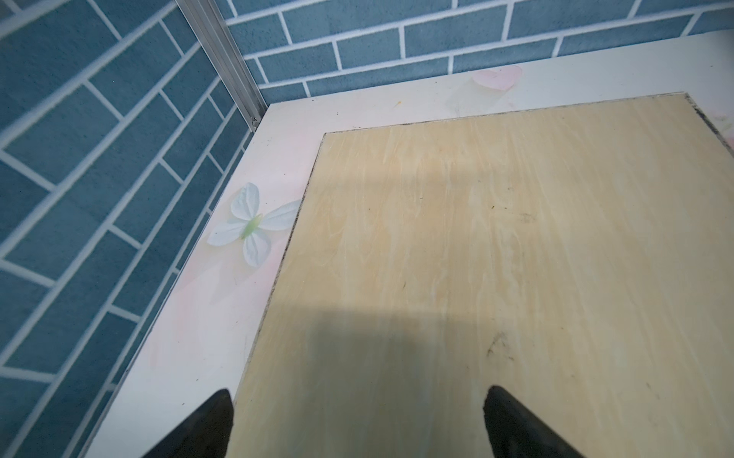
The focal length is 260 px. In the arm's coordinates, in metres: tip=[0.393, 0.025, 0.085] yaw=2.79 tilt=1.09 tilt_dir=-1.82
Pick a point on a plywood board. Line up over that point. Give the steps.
Plywood board: at (476, 237)
Spot straight below the gripper: (381, 406)
Error right in the image ≈ 0.074 m
Error up in the image ≈ 0.094 m
Image right, in the arm's axes = (cos(yaw), sin(yaw)) = (cos(2.79), sin(2.79)) = (-0.939, 0.344)
Image up, in the arm's axes = (-sin(yaw), cos(yaw)) = (-0.344, -0.939)
Move = error right × image right + error up × image up = 0.074 × (-0.939, 0.344) + 0.094 × (-0.344, -0.939) = (-0.102, -0.063) m
Goal = tip + move = (0.393, 0.025) + (-0.102, -0.063) = (0.291, -0.038) m
Distance to move = √((-0.102)² + (-0.063)²) = 0.120 m
Lined up before moving (within 0.02 m)? 0.120 ≥ 0.02, so no
